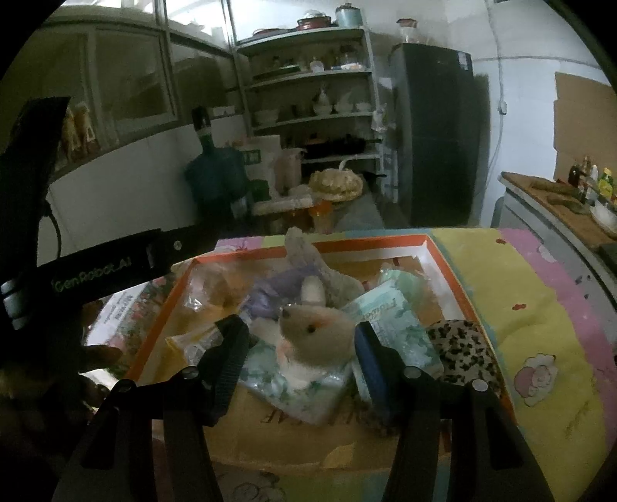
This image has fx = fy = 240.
(1) What's the distance between the floral tissue pack at (292, 386) and the orange-rimmed box at (447, 266) in centimetres?
Solution: 17.7 centimetres
(2) What's the distance between the mint tissue pack at (390, 313) and the leopard pouch at (462, 351) in centimetres?
Solution: 6.4 centimetres
(3) What's the distance between point (137, 209) and point (353, 457) in centimetres?
Solution: 82.5 centimetres
(4) What's the distance between point (268, 91) and point (194, 104) in centimetres?
Solution: 84.1 centimetres
(5) What's the distance between point (265, 429) and point (343, 162) in centimetres?
Solution: 117.0 centimetres
(6) How far away does point (388, 437) sit from the point where this was shot in centimetres?
Solution: 12.2 centimetres
